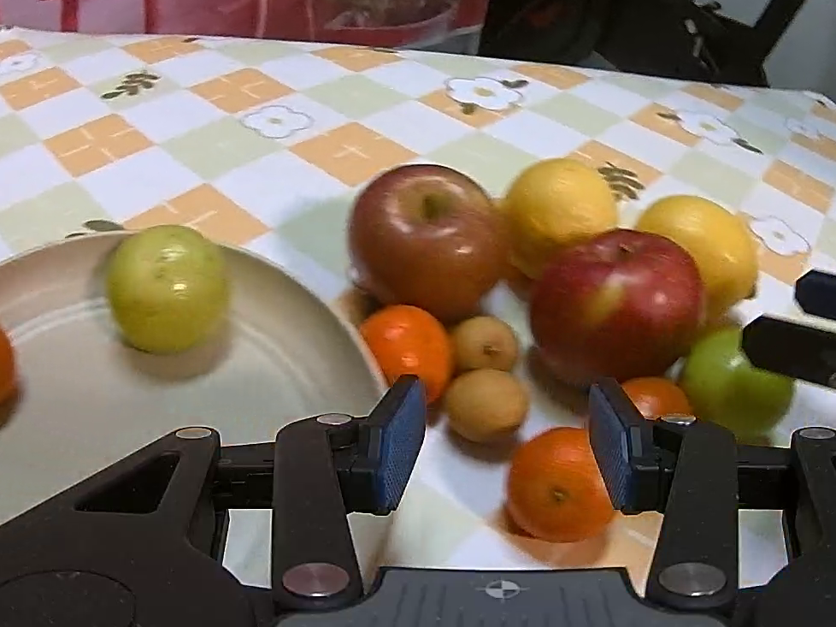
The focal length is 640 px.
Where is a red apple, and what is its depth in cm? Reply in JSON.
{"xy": [618, 301], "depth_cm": 21.9}
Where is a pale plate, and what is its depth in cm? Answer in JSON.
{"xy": [319, 363], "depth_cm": 22.1}
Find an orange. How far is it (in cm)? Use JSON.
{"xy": [556, 493], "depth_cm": 18.0}
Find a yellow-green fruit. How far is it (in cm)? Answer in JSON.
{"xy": [167, 277], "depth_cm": 19.7}
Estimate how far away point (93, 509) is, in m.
0.070
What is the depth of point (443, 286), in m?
0.235
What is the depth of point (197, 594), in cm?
5.4
